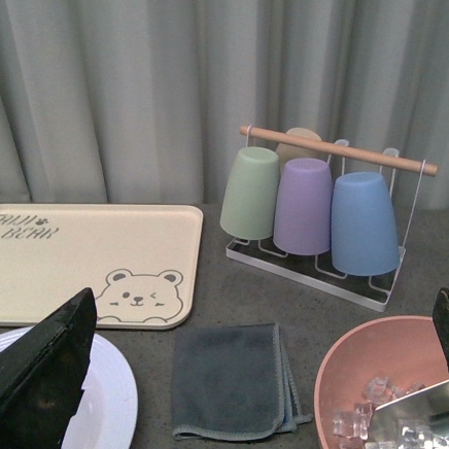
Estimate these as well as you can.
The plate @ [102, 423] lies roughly 33.3 cm from the fingertips.
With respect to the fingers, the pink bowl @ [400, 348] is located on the right.
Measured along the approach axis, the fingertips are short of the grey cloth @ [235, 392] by 18.2 cm.
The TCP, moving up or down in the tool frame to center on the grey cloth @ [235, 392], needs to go 29.2 cm down.
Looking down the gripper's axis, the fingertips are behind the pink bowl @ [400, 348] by 18.3 cm.
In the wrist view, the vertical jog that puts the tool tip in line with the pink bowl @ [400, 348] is 23.0 cm down.
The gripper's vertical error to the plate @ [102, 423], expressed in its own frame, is 27.8 cm down.
